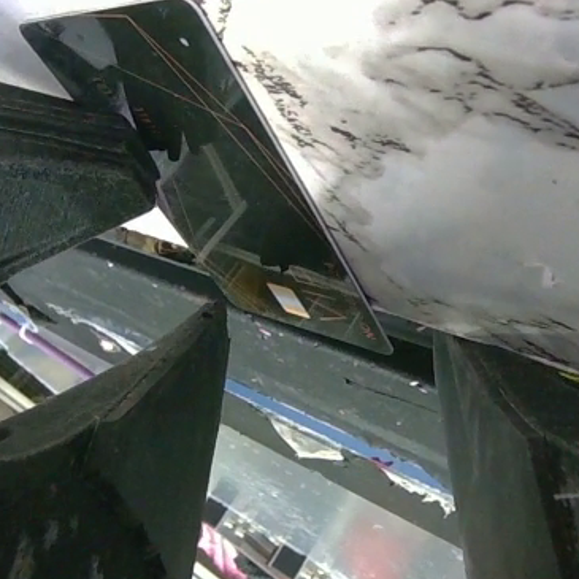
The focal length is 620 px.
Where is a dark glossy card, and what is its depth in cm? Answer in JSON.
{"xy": [153, 61], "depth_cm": 10.3}
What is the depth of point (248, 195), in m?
0.119
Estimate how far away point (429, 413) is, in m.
0.161
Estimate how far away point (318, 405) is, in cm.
20.9
